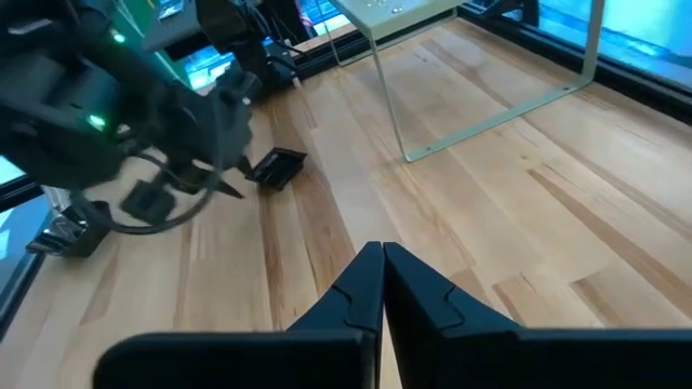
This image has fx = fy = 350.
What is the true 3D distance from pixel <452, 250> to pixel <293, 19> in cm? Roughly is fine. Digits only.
89
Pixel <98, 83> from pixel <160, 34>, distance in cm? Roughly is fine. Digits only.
89
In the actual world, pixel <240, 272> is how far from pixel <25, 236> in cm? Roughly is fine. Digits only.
43
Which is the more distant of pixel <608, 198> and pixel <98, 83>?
pixel <608, 198>
